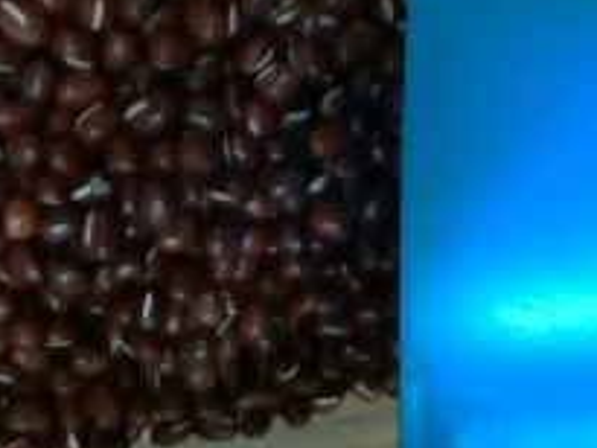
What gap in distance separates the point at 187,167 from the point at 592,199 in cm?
7.4

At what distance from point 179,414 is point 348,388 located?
0.031 meters

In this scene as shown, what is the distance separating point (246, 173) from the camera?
154 millimetres

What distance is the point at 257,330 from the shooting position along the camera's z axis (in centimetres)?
16.3

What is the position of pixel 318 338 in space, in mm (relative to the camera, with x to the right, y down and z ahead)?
(4, 21, 169)

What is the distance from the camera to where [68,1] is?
0.479 ft

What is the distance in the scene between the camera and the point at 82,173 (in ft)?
0.494

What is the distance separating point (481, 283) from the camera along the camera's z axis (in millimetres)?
92

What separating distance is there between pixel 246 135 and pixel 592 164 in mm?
70

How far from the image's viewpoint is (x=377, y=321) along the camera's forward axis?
0.564 feet

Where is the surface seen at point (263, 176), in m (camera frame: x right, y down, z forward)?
(-0.005, -0.008, 0.155)

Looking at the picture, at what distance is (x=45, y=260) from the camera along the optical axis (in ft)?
0.513

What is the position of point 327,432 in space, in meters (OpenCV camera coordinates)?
(0.008, 0.051, 0.229)

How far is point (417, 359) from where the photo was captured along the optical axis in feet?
0.302

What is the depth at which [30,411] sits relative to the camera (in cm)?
16.5

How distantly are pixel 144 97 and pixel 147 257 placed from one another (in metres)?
0.026
